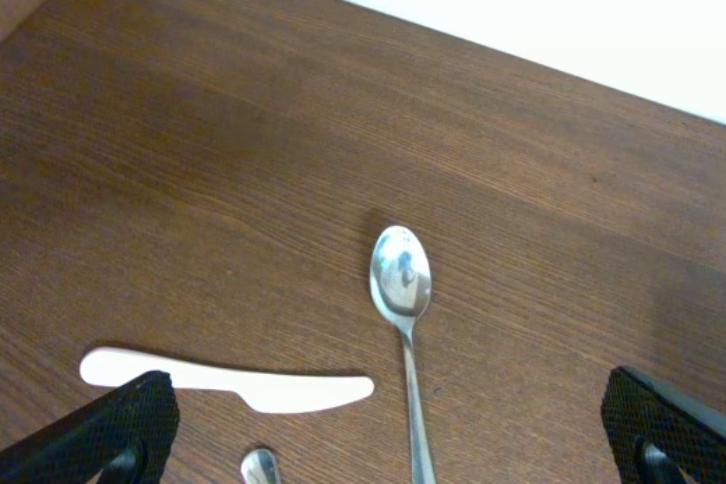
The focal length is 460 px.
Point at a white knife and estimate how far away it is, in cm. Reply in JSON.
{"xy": [278, 394], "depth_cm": 27.6}
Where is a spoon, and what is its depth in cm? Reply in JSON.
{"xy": [399, 265], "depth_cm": 29.6}
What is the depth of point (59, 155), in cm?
34.4
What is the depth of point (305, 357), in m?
0.288
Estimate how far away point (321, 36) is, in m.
0.414
